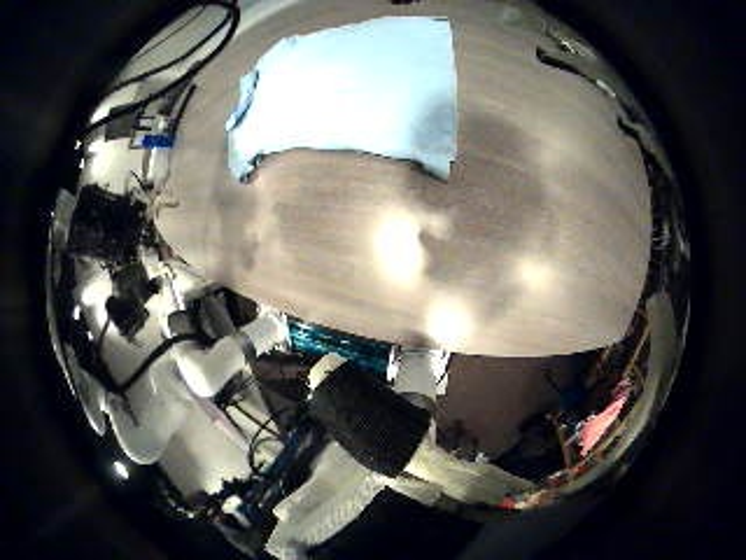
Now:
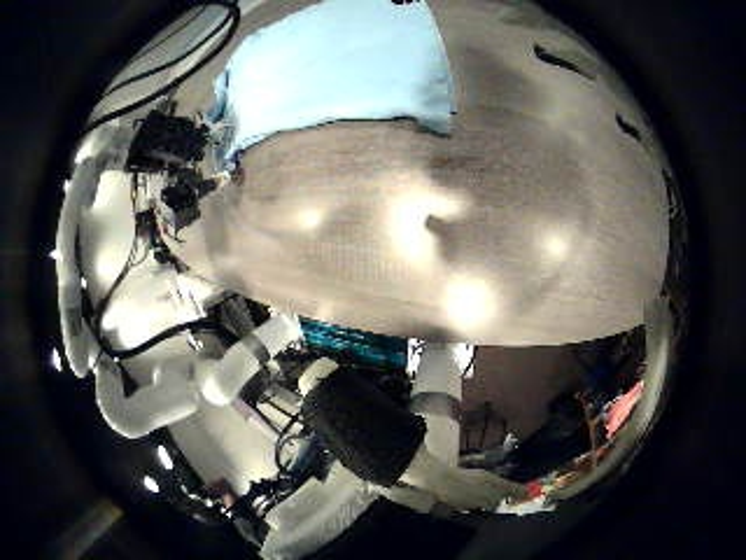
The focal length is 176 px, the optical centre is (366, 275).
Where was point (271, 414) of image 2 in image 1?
[238, 418]
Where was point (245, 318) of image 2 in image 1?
[226, 319]
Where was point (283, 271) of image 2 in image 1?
[282, 273]
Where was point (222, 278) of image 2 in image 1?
[215, 273]
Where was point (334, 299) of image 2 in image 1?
[328, 303]
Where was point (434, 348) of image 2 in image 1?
[417, 354]
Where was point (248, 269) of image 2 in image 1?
[248, 269]
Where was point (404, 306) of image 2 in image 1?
[393, 314]
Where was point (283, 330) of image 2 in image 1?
[271, 329]
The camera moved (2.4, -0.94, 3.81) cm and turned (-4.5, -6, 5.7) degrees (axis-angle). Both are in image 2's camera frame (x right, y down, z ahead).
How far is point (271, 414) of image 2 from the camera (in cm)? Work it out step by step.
In image 1: (238, 418)
Lens distortion: too large to triangulate
Depth by eye ~ 313.6 cm
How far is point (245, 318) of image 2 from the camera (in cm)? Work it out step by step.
In image 1: (226, 319)
Lens distortion: too large to triangulate
Depth by eye ~ 125.0 cm
